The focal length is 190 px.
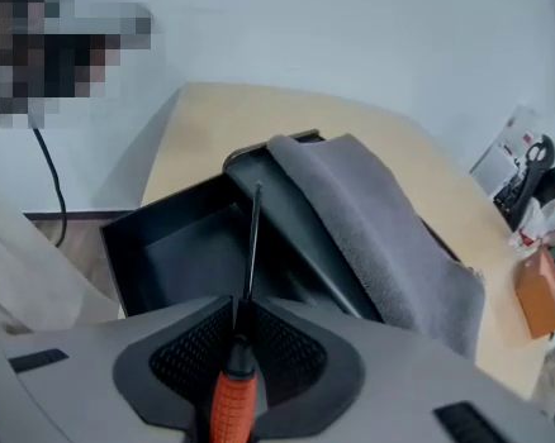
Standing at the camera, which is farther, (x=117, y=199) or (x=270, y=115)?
(x=117, y=199)

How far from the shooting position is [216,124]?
0.368 meters

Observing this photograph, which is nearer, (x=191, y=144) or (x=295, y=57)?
(x=191, y=144)

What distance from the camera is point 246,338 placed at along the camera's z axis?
0.102m

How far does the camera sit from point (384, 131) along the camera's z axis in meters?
0.554

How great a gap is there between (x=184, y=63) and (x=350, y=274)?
27.05 inches

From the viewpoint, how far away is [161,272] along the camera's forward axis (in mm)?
163

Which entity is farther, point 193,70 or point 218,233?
point 193,70

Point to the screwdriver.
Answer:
(232,408)

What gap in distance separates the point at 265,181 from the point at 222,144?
0.670ft

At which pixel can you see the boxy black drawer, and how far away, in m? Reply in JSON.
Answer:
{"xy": [171, 248], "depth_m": 0.176}

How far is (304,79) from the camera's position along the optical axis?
1.883 feet

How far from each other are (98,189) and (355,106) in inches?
48.13

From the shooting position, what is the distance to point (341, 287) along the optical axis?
0.456 ft

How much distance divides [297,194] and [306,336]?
129 millimetres

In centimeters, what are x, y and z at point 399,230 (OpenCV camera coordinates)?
(10.8, 1.0, 15.9)

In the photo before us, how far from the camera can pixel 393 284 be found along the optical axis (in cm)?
12.4

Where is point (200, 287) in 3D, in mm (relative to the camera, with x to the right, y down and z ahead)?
(-71, 65, 170)

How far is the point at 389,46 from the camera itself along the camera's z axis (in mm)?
511
